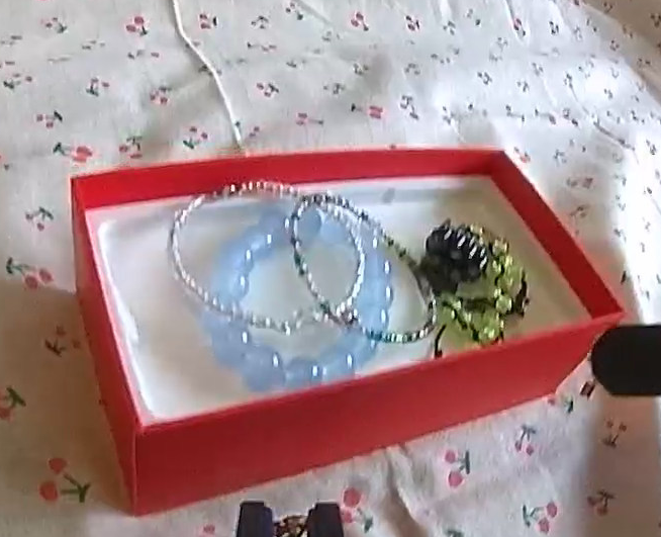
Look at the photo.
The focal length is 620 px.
pixel (356, 505) camera range (mm): 198
proximity winner pixel (90, 353) vs pixel (482, 103): pixel (90, 353)
pixel (308, 218) observed depth (mm): 215
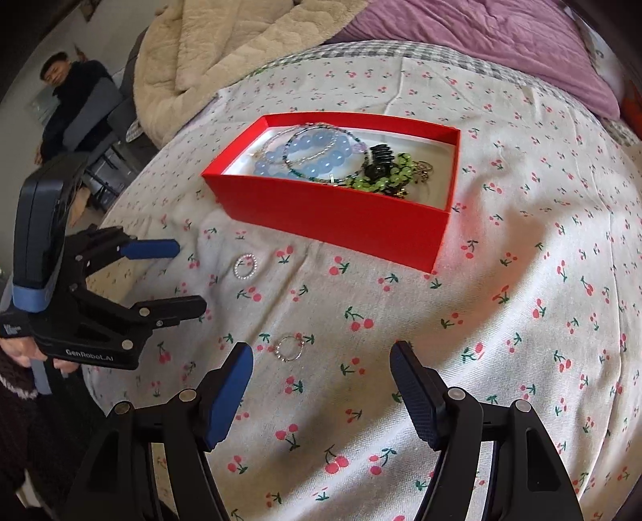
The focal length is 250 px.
pixel (261, 123) camera range (mm): 196
proximity winner pixel (241, 313) vs pixel (151, 320): pixel (151, 320)
pixel (165, 369) observed depth (mm): 155
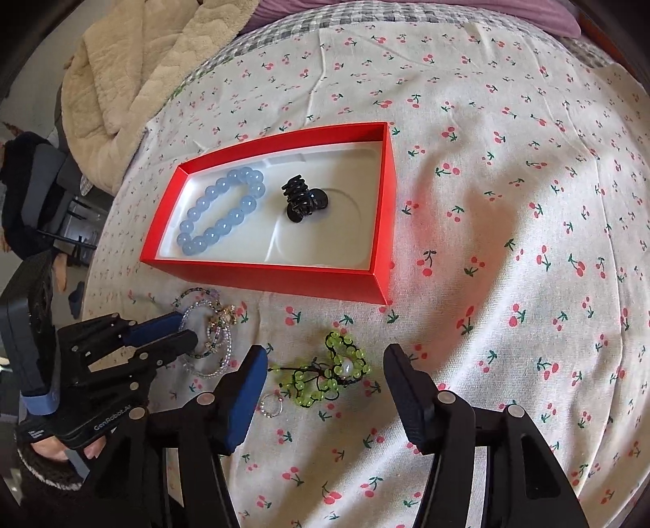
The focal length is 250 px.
pixel (520, 187) camera range (mm): 121
proximity winner pixel (301, 249) vs pixel (268, 94): pixel (301, 249)
pixel (494, 190) observed depth (mm): 134
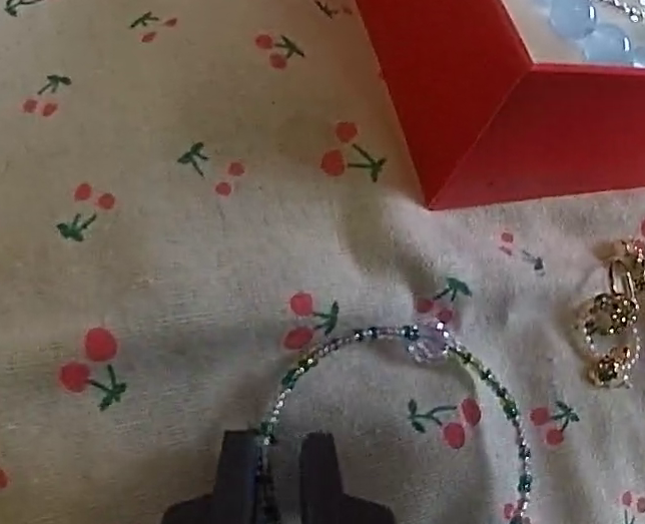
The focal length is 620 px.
pixel (303, 189) camera range (mm): 136
proximity winner pixel (67, 265) vs pixel (82, 69): pixel (67, 265)
pixel (56, 182) observed depth (mm): 127
